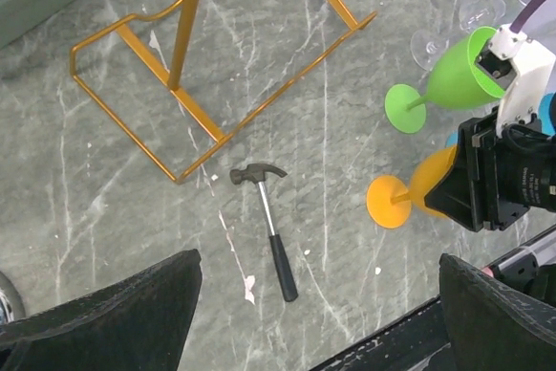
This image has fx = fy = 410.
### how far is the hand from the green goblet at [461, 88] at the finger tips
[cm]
The fingertips are 38.9 centimetres from the green goblet at [461, 88].

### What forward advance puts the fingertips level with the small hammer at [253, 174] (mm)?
Around 254 millimetres to go.

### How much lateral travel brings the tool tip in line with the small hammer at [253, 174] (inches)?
Should be 3.6 inches left.

